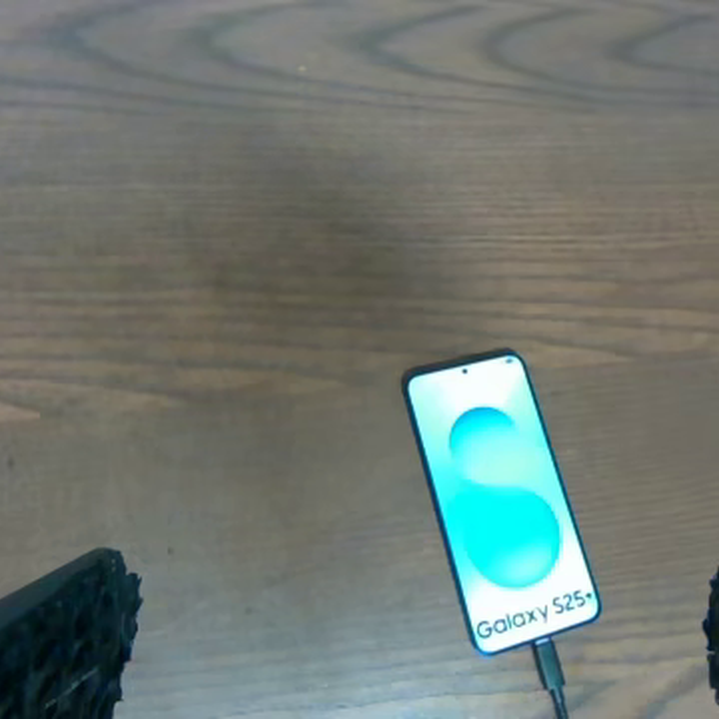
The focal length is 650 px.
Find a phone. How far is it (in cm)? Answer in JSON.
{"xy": [500, 502], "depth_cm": 36.5}
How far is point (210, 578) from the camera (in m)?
0.33
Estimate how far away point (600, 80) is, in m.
0.49
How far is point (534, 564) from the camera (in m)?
0.36
